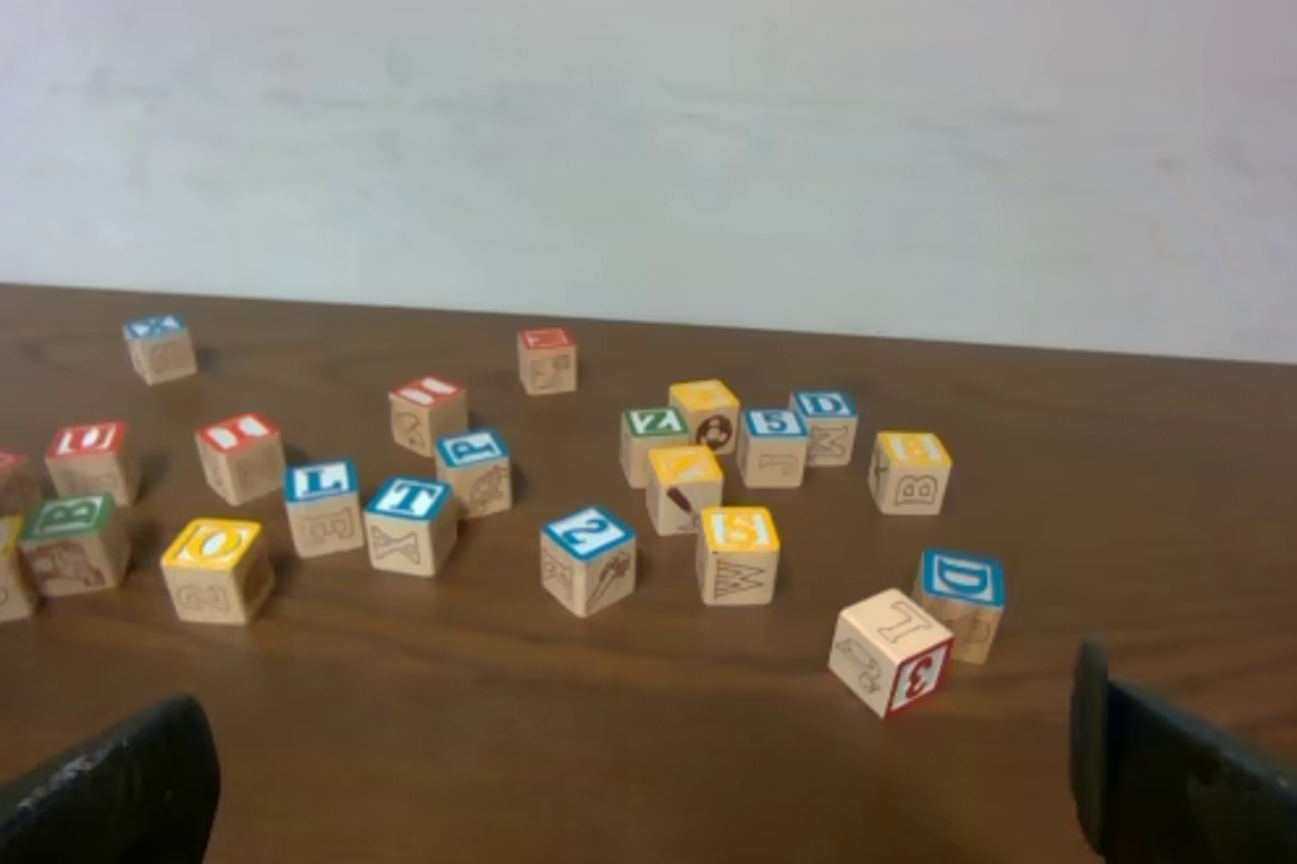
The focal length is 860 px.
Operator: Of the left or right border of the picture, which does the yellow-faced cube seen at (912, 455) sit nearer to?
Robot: right
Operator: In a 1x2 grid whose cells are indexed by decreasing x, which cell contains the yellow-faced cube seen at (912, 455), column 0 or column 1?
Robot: column 0
